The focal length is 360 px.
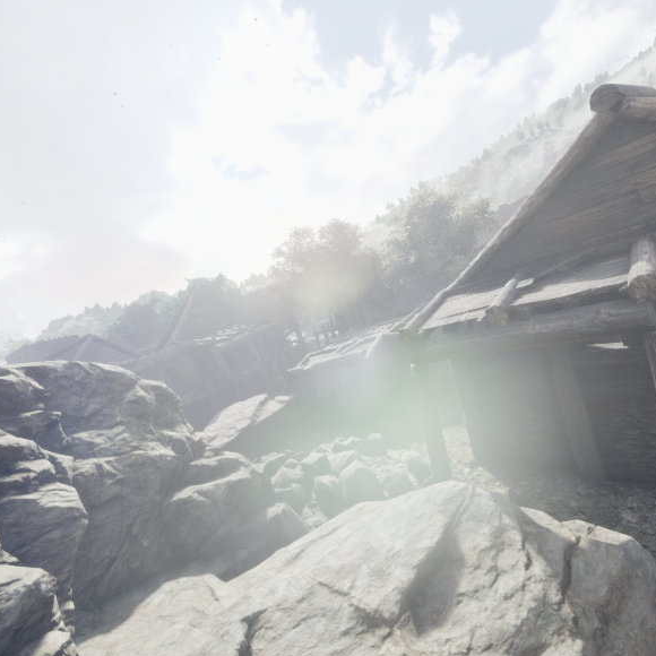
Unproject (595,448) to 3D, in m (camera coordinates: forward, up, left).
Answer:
(8.03, -2.73, -6.05)

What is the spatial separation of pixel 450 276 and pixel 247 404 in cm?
1639

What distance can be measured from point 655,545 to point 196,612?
7.62 m

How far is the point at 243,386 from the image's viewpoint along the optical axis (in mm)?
27186

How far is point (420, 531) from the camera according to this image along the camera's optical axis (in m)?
5.79

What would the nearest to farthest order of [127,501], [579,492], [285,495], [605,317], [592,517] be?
[605,317], [127,501], [592,517], [579,492], [285,495]

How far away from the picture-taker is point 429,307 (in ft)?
31.0

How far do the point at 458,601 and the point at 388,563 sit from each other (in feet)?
3.38

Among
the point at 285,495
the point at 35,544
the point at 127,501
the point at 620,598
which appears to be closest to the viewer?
the point at 35,544

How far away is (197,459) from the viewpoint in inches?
344

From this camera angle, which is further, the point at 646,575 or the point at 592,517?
the point at 592,517

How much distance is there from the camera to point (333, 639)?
15.5ft

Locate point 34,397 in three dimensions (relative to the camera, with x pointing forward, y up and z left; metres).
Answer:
(6.21, -1.17, 4.90)

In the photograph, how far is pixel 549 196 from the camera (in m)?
7.58

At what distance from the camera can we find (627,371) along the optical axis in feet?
24.6

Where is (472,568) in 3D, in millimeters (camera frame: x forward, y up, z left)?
(5232, -3498, -2102)

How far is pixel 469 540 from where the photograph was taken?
5.59 m

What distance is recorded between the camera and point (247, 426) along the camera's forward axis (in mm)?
15172

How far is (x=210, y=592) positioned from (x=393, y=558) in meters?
2.87

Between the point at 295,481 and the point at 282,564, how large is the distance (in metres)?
3.61

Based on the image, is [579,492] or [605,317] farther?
[579,492]

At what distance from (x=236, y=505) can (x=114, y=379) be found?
3842 mm

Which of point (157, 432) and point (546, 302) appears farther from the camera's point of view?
point (157, 432)
